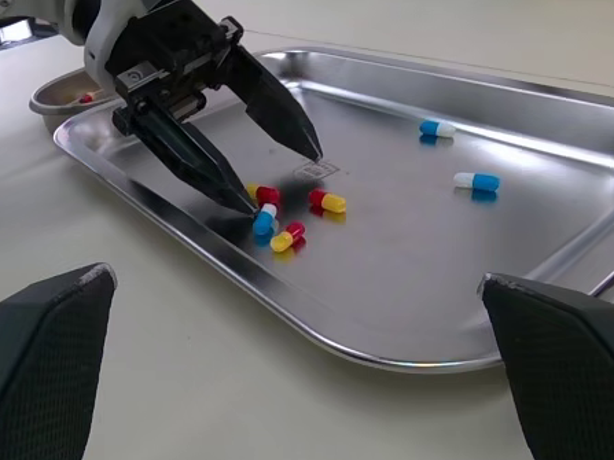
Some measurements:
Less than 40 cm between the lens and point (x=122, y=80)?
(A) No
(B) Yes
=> (B) Yes
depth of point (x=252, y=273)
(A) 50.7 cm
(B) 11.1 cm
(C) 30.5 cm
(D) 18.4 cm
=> (D) 18.4 cm
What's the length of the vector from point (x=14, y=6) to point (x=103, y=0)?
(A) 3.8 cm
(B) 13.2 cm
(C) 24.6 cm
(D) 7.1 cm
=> (D) 7.1 cm
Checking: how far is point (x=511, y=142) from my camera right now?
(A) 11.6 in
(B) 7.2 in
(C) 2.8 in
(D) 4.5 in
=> (A) 11.6 in
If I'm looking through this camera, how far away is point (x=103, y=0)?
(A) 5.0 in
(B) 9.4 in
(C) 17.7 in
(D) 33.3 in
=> (B) 9.4 in
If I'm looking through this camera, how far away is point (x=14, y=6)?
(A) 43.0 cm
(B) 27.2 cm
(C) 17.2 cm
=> (B) 27.2 cm
